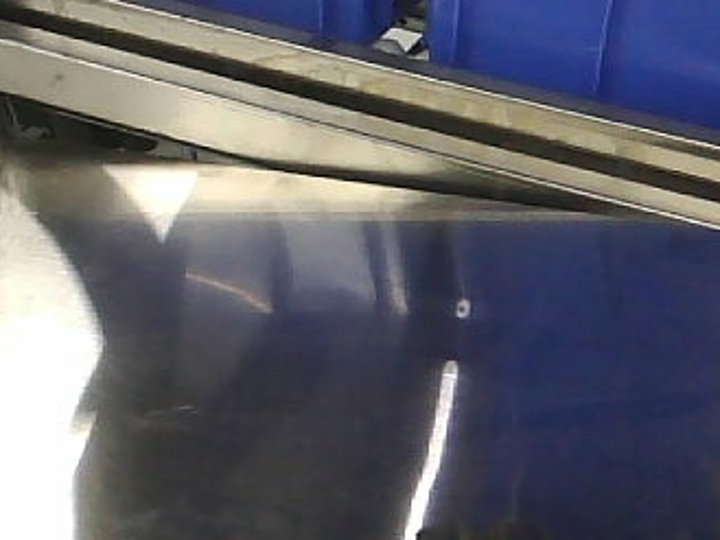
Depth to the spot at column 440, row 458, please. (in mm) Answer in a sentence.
The spot at column 440, row 458 appears at a camera distance of 475 millimeters.
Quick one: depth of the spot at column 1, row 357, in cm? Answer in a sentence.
Relative to the camera, the spot at column 1, row 357 sits at a depth of 57.2 centimeters.
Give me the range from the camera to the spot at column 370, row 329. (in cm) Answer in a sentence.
Seen from the camera, the spot at column 370, row 329 lies at a depth of 56.9 centimeters.
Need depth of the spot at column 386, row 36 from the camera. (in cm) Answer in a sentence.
Seen from the camera, the spot at column 386, row 36 lies at a depth of 78.6 centimeters.
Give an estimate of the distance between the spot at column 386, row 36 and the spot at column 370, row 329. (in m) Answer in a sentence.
The Euclidean distance from the spot at column 386, row 36 to the spot at column 370, row 329 measures 0.294 meters.
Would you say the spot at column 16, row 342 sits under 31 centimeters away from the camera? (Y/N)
N
